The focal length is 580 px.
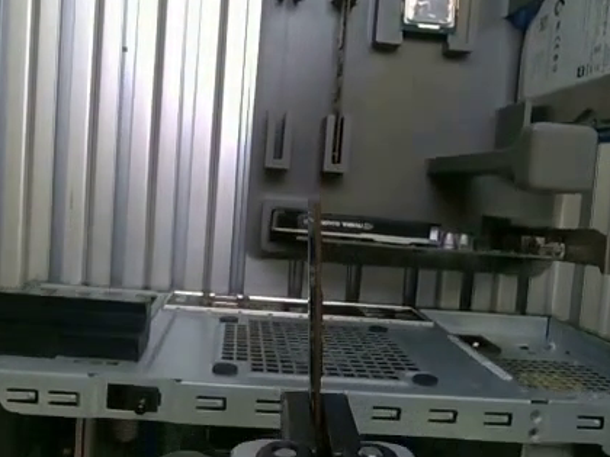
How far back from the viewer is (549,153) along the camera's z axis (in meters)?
0.25

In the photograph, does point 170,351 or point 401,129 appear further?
point 401,129

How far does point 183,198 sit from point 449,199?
0.569 feet

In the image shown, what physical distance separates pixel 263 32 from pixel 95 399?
9.78 inches

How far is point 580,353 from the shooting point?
354mm

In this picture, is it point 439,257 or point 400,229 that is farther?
point 439,257

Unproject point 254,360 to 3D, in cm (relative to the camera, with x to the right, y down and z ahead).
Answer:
(-2.2, 5.6, 24.3)

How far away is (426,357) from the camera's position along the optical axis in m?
0.27

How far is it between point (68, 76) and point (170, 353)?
0.693 feet

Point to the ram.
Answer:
[312,299]

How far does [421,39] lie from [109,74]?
201 millimetres

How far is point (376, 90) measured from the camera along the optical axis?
371 millimetres

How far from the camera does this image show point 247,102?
1.219ft

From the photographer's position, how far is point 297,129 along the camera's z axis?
1.204ft

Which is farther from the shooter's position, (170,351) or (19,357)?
(170,351)

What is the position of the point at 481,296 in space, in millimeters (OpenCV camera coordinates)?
(120, 47, 398)

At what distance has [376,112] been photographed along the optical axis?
37.2cm

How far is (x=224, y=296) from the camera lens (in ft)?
1.22
